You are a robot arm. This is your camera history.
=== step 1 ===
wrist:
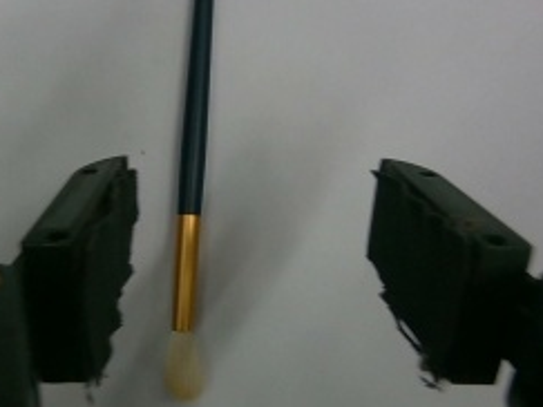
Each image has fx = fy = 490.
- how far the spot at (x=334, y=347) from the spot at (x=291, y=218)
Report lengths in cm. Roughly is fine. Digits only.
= 4
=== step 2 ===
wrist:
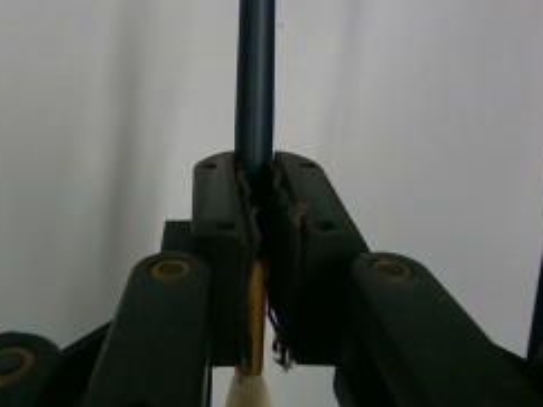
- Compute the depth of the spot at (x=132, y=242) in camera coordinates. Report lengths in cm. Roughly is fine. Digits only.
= 20
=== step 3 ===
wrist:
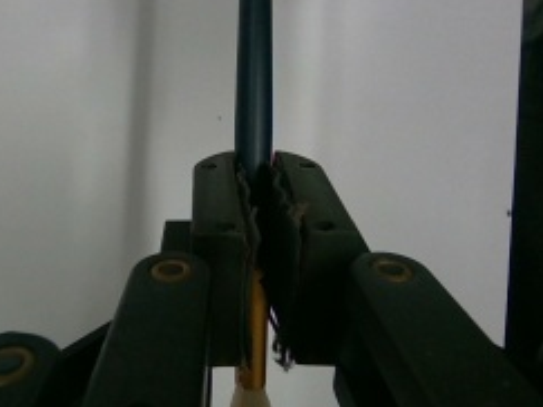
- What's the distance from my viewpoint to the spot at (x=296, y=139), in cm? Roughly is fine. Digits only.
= 21
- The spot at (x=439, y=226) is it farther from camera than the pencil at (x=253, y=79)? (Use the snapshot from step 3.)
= yes
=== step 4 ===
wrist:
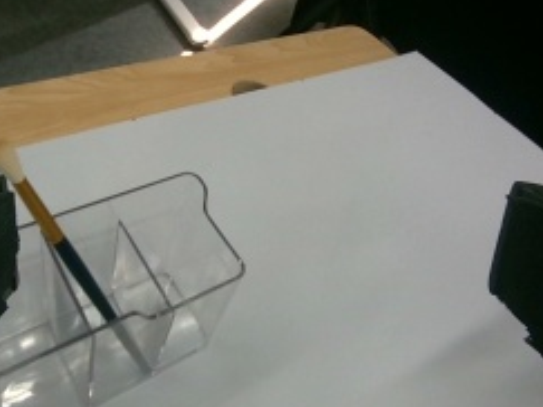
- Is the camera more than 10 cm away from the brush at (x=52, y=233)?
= yes
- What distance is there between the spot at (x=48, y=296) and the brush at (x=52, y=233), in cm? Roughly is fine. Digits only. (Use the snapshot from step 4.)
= 7
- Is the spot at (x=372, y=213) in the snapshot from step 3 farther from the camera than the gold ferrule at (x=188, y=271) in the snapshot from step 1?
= yes
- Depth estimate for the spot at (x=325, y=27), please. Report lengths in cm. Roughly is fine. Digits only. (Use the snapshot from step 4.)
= 161
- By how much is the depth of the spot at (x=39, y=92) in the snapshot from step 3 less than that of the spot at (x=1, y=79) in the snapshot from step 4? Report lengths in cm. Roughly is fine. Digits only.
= 106
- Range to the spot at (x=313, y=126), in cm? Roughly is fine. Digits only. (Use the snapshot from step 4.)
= 48
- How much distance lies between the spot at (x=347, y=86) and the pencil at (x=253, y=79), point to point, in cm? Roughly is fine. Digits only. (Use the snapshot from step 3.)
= 12
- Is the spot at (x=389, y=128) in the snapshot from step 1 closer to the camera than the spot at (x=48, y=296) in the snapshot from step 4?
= yes
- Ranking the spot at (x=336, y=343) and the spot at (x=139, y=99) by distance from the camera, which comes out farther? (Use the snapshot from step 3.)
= spot at (x=139, y=99)
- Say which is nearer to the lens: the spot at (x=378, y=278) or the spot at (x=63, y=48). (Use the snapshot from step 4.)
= spot at (x=378, y=278)
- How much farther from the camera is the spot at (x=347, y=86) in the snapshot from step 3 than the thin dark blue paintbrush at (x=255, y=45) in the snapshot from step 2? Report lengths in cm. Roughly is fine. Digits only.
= 11
